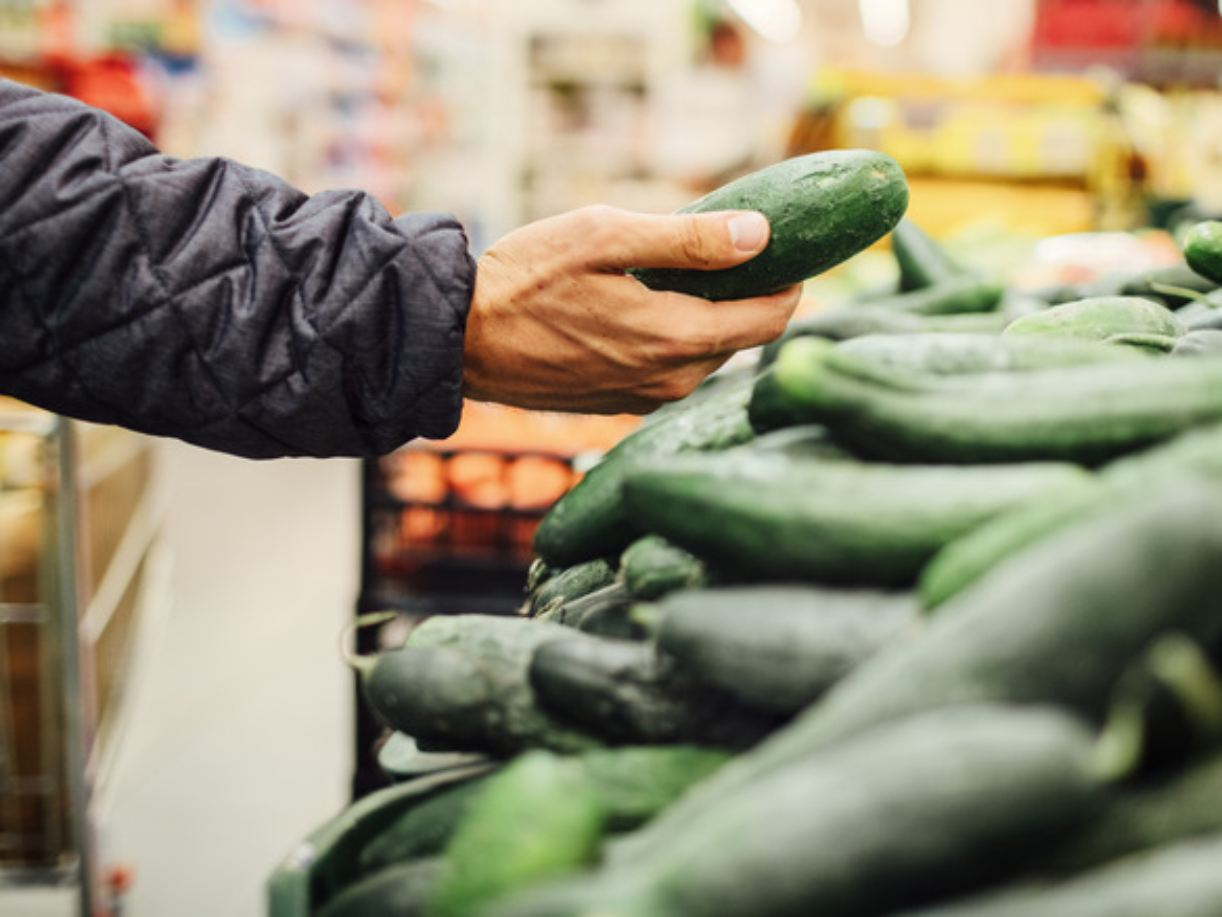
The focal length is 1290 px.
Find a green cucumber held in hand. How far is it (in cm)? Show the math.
Pixel: (798, 220)
Endpoints: (651, 287), (902, 170)
Apparent size = √((902 - 651)² + (287 - 170)²) = 277 px
True size ≈ 13.0 cm
Depth = focal length · true size / apparent size = 1290 · 13.0 / 277 = 60.5 cm
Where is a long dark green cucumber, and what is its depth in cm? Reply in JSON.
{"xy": [1038, 624], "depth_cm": 34.9}
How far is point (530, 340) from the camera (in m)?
0.574
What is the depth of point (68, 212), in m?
0.491
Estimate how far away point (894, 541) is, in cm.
41.1
